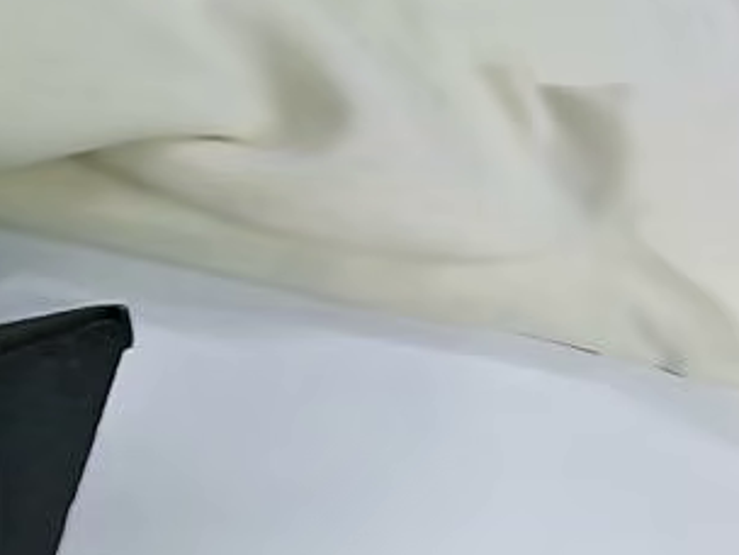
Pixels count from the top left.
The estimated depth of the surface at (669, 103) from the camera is 26.0 cm.
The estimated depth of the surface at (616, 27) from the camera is 25.8 cm.
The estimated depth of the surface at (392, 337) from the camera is 16.4 cm.
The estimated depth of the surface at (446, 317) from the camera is 17.5 cm.
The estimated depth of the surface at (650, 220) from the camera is 22.4 cm.
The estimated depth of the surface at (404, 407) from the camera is 16.0 cm.
